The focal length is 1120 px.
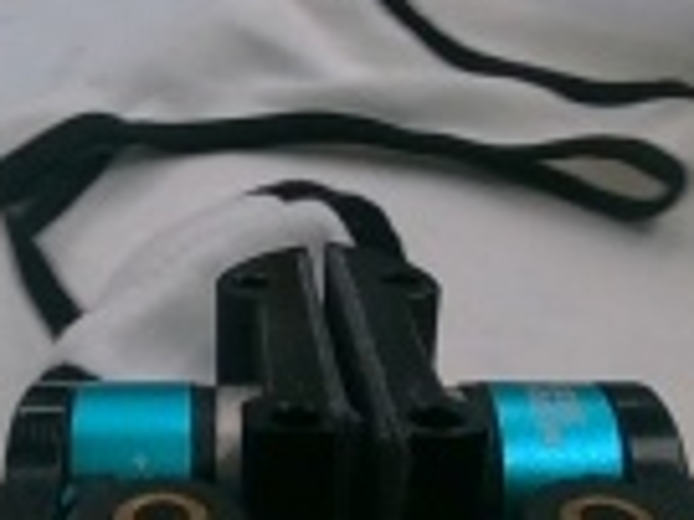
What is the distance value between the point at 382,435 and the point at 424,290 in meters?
0.027

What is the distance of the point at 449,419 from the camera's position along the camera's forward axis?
0.085m

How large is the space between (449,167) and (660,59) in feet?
0.351

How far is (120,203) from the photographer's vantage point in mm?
248

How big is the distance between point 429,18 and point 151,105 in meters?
0.108

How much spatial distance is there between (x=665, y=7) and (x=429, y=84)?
0.139m

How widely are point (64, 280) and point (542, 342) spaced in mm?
99

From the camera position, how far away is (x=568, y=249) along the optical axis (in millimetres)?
266

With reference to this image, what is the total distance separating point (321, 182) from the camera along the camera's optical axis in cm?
26.7

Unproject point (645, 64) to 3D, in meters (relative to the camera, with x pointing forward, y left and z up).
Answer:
(0.355, -0.089, 0.058)

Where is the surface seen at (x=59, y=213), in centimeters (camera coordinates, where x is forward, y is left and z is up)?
(23.9, 6.3, 1.0)

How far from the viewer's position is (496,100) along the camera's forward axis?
298 mm

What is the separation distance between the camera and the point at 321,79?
294 millimetres

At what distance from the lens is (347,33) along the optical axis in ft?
1.036

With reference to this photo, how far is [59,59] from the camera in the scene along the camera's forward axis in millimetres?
300

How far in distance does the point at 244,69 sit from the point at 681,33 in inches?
6.33

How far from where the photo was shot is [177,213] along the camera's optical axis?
0.249 m

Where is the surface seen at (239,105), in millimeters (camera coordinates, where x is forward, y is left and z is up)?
(284, 28, 39)
